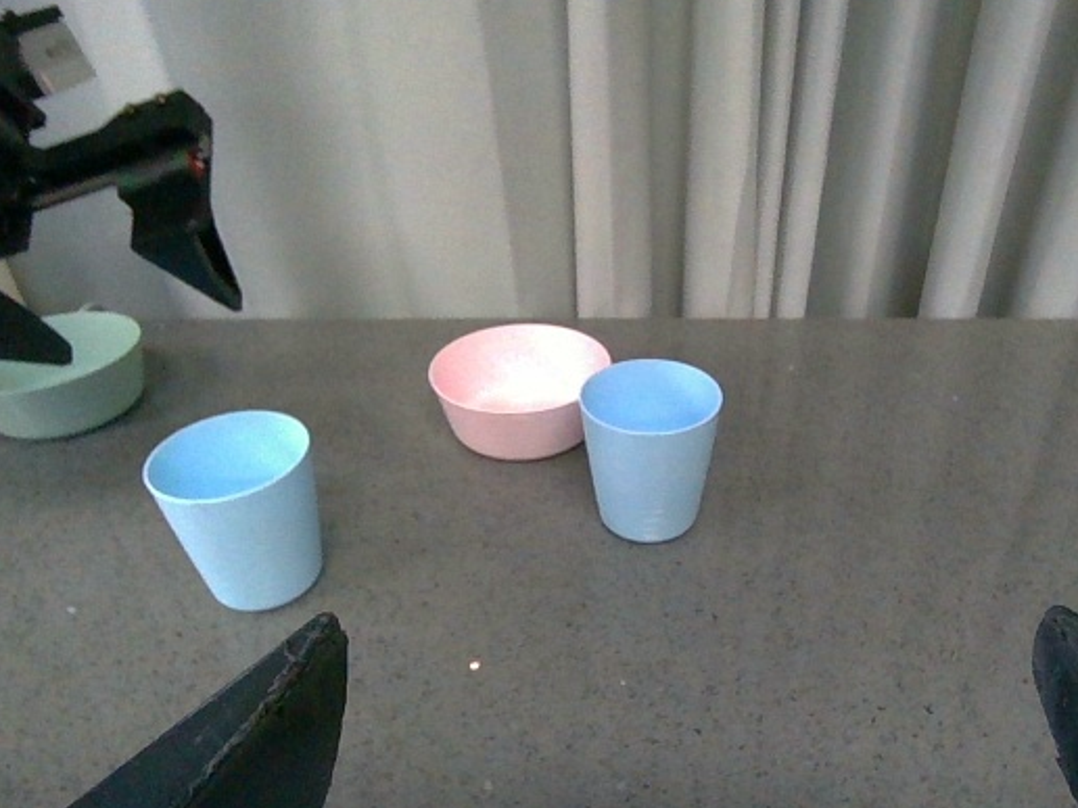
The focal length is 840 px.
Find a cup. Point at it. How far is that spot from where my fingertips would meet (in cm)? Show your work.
Where the fingertips would meet: at (684, 633), depth ≈ 10.0 cm
Cup: at (239, 518), depth ≈ 38.7 cm
Ahead = object depth - fingertip depth = 38.7 - 10.0 = 28.7 cm
Right of the fingertips ≈ -18.5 cm
Down from the fingertips ≈ 1.1 cm
Total distance = √(ahead² + right² + down²) = √(28.7² + (-18.5)² + 1.1²) = 34.2 cm
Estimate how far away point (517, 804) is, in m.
0.334
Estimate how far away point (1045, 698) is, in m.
0.099
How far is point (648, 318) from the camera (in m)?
0.720
